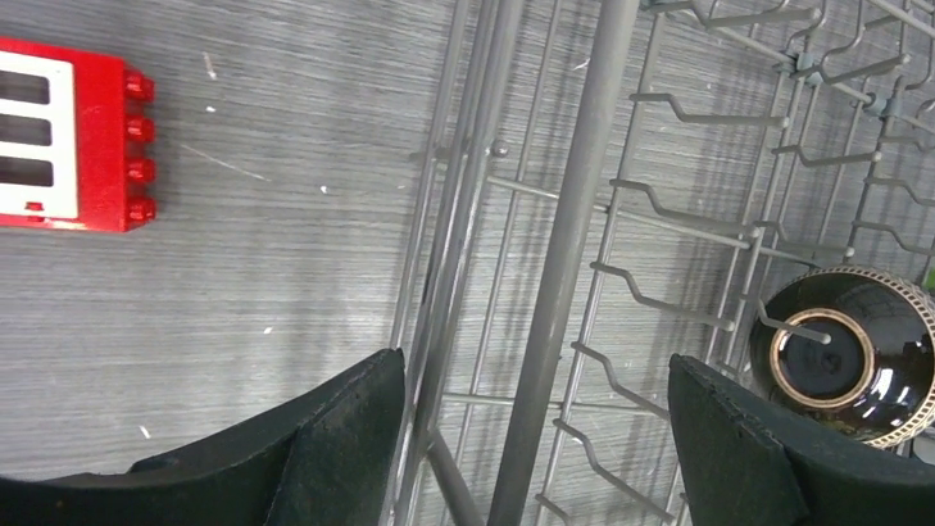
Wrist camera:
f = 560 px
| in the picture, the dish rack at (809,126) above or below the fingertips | above |
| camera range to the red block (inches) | 7.7 |
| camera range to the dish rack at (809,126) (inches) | 14.9 |
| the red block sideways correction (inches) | 6.4 to the left |
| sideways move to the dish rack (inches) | 7.3 to the right |
